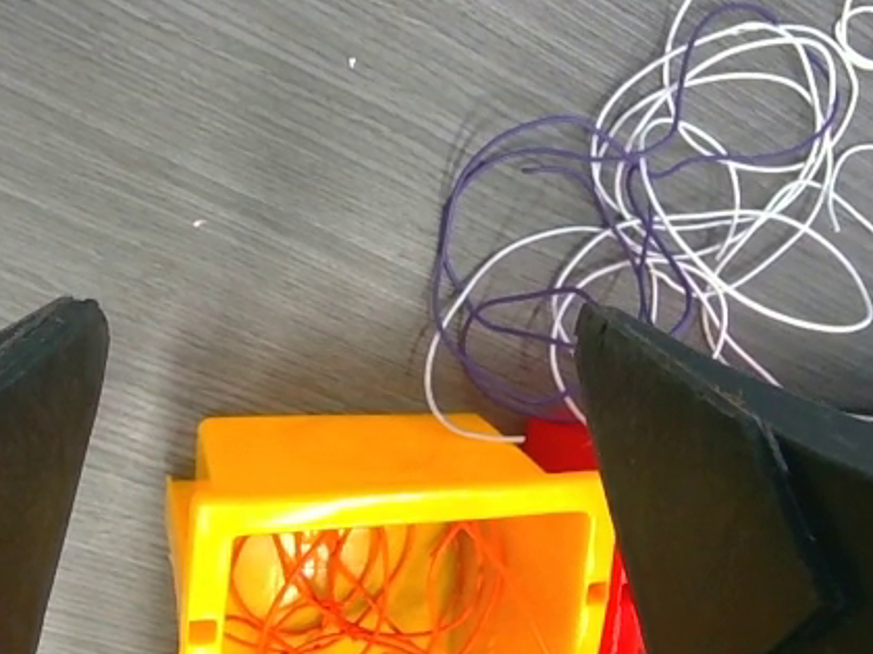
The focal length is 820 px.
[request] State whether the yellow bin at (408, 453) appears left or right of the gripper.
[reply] right
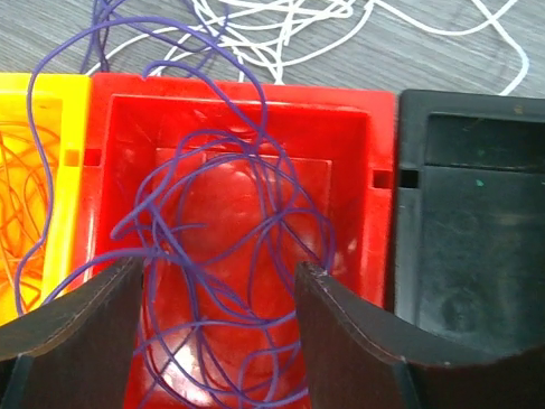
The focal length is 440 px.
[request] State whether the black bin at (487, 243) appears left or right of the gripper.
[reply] right
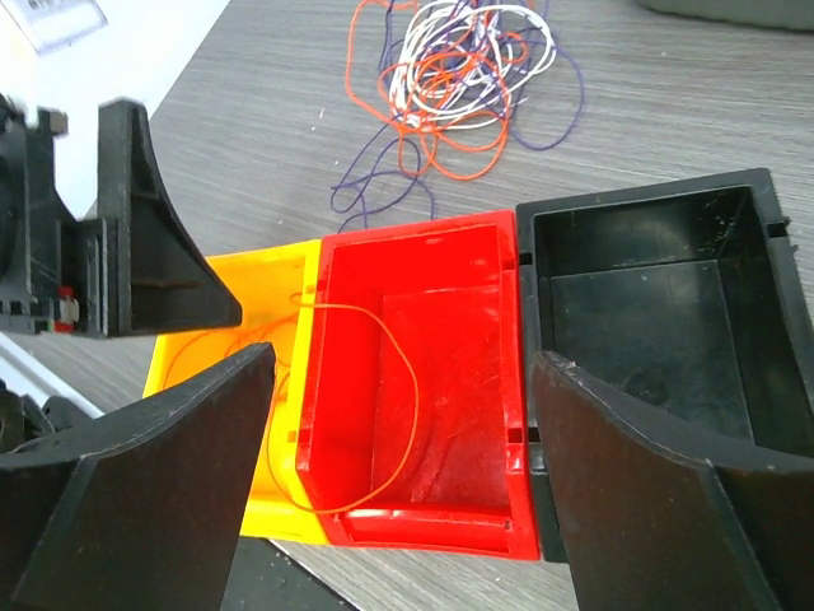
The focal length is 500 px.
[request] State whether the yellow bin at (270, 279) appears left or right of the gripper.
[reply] left
